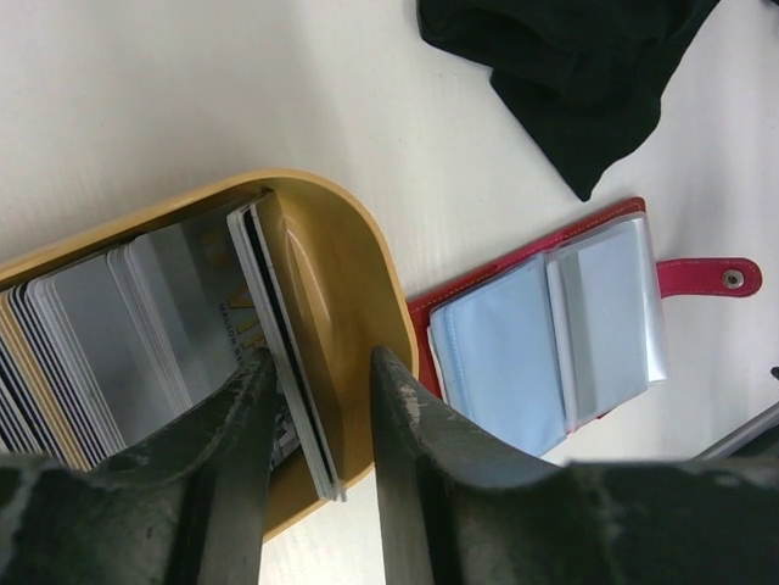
Query: Does the red card holder at [716, 277] lie to the left of the gripper? True or false?
Result: false
Query: The wooden tray at [332, 261] doesn't move, so does the red card holder at [716, 277] have to travel farther from the camera or closer to the camera to get to it?
Result: closer
Query: To reach the black cloth at [583, 55] in this image, which way should the red card holder at [716, 277] go vertically?
Result: up
Query: Up or down in the image: which way must the wooden tray at [332, 261] move to reach the black cloth at [583, 55]?
Result: up
Query: which side of the image does the black cloth at [583, 55] need to move toward to line up with the gripper?
Result: left
